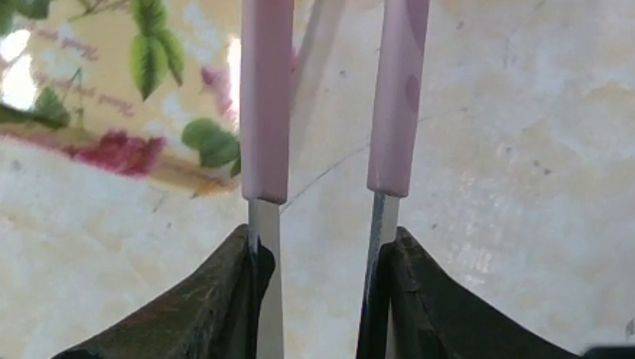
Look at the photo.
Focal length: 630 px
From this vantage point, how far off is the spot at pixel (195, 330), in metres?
Its depth is about 0.085 m.
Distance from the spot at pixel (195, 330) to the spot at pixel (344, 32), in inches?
I get 7.2 in.
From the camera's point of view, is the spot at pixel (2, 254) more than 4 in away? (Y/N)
Y
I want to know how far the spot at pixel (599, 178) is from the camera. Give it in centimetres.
Depth: 25.0 cm.
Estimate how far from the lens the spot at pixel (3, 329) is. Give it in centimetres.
Estimated at 26.9 cm.
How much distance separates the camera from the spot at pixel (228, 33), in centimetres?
It's about 24.6 cm away.
